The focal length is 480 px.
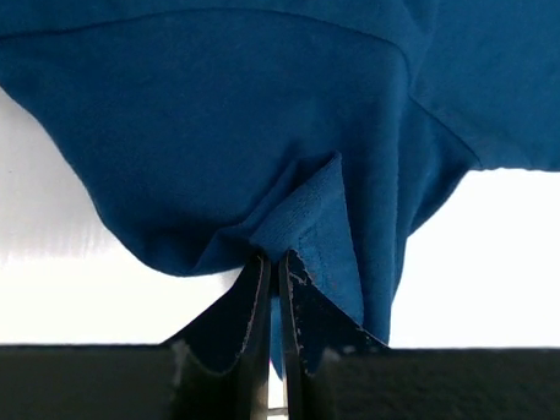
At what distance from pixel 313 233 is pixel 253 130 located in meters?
0.041

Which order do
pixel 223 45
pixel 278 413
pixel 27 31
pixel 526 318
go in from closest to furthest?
pixel 27 31 → pixel 223 45 → pixel 278 413 → pixel 526 318

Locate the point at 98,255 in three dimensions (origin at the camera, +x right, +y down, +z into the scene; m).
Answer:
(-0.064, 0.016, 0.169)

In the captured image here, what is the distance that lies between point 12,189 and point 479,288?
0.224 metres

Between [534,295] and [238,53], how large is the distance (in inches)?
8.95

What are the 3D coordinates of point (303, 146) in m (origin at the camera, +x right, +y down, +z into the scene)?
(0.008, -0.023, 0.174)

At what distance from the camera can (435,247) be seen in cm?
23.3

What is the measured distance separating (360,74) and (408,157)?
0.041 m

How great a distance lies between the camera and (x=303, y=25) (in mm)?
161

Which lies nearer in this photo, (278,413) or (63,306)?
(63,306)

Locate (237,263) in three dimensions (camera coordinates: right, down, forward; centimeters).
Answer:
(-1.5, 1.9, 16.8)

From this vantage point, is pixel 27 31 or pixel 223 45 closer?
pixel 27 31

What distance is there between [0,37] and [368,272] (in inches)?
5.72

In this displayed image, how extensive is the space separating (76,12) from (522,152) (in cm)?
19.0

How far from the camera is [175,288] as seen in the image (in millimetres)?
185

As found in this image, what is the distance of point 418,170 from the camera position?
19.2 cm

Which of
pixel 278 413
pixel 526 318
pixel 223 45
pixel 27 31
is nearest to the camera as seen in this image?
pixel 27 31

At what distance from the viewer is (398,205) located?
19.4 cm

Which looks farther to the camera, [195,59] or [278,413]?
[278,413]

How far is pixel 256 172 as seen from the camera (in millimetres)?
169

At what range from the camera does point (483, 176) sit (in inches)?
8.96

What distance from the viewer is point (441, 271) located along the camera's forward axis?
0.789ft

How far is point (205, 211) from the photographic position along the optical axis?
165 millimetres
